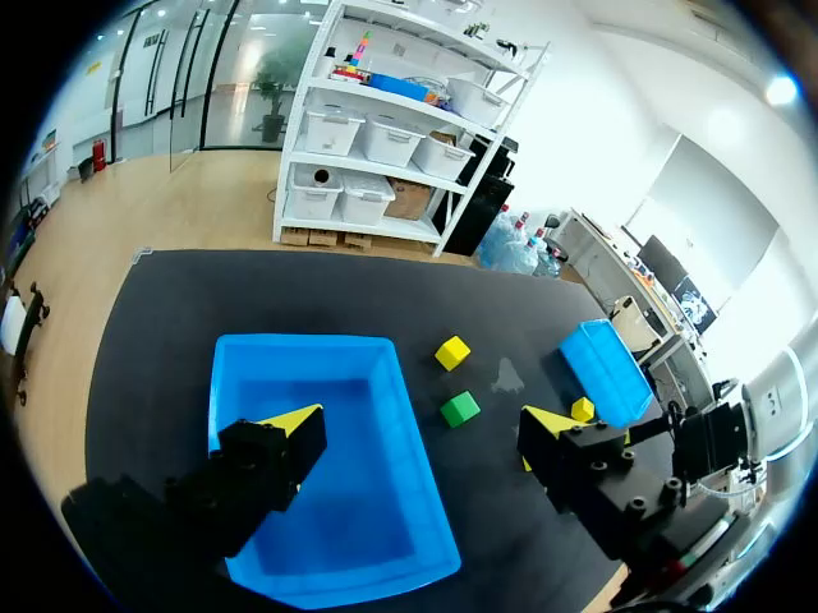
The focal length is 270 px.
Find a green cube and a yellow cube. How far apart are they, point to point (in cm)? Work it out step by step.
Green cube: pixel (462, 408), depth ≈ 29.4 cm
Yellow cube: pixel (453, 351), depth ≈ 34.8 cm
Difference in the image plane ≈ 5.9 cm
Depth difference = 34.8 - 29.4 = 5.4 cm
Total distance = √(difference in the image plane² + depth difference²) = √(5.9² + 5.4²) = 8.0 cm
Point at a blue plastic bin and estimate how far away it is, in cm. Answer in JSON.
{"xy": [362, 535], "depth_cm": 18.4}
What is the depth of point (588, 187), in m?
2.425
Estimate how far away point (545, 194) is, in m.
2.423
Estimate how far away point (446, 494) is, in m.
0.241
